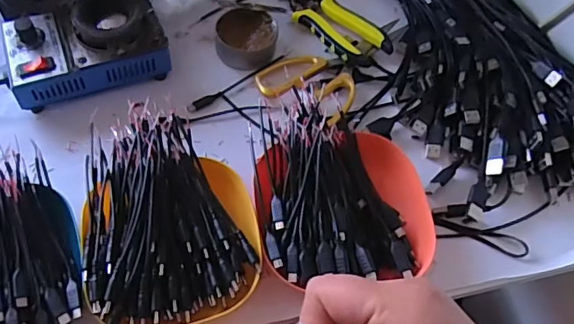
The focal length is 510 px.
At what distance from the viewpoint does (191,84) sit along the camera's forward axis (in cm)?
50.4

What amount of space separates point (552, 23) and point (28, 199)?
52.3 cm

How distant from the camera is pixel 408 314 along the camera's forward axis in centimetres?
21.7

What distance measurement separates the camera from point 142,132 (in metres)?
0.407

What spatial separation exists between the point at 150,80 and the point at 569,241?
1.334 ft

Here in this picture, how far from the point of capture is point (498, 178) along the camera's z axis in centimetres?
45.6

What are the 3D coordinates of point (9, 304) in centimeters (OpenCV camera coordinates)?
(-19.4, 9.9, 33.2)

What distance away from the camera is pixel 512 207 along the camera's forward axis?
1.484 feet

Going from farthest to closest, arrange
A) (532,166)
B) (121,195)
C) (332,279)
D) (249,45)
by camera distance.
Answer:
(249,45) > (532,166) > (121,195) > (332,279)

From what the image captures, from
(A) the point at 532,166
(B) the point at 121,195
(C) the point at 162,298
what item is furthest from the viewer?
(A) the point at 532,166

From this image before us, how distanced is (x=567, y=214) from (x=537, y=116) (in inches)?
3.47

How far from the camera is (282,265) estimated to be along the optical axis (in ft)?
1.257

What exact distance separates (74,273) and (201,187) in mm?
118

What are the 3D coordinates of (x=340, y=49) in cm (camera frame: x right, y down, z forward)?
(5.1, -11.2, 51.9)

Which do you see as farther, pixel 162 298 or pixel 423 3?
pixel 423 3

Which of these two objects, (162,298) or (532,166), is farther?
(532,166)

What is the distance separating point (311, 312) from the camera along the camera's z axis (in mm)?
234

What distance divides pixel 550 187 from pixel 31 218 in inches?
17.11

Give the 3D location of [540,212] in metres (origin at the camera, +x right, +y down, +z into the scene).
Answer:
(0.217, 0.045, 0.464)

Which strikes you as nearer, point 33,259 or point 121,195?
point 33,259

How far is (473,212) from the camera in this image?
0.430m

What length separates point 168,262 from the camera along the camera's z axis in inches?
14.39

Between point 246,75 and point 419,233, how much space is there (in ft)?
0.755
